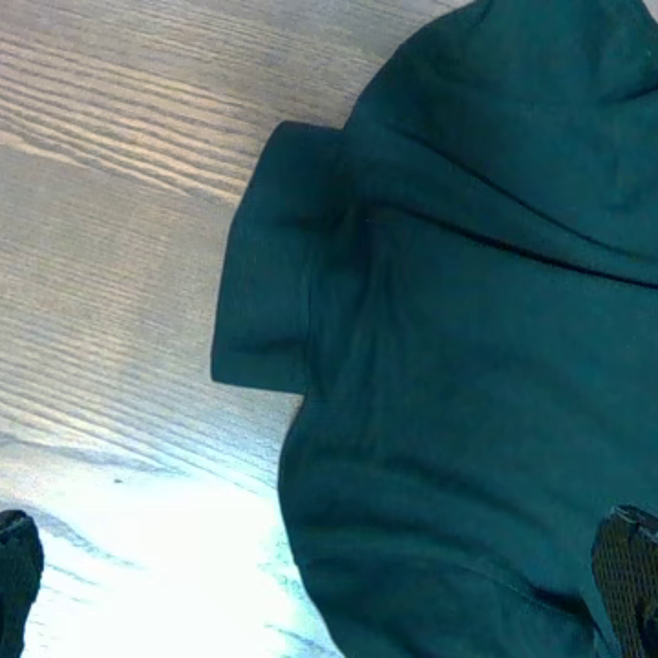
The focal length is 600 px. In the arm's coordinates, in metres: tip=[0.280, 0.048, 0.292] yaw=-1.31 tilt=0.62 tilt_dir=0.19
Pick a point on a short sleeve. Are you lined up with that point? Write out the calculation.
Short sleeve: pixel (269, 275)
Where the gripper would land if it went straight down: (294, 451)
Error right in the image ≈ -0.018 m
Error up in the image ≈ 0.119 m
Image right, in the arm's axes = (cos(yaw), sin(yaw)) = (cos(-1.31), sin(-1.31)) = (0.258, -0.966)
Image up, in the arm's axes = (-sin(yaw), cos(yaw)) = (0.966, 0.258)
Move = error right × image right + error up × image up = -0.018 × (0.258, -0.966) + 0.119 × (0.966, 0.258) = (0.110, 0.048) m
New position = tip + move = (0.280, 0.048) + (0.110, 0.048) = (0.390, 0.096) m
Distance to move = √(0.110² + 0.048²) = 0.120 m
Lined up (within 0.02 m)? 0.120 ≥ 0.02, so no
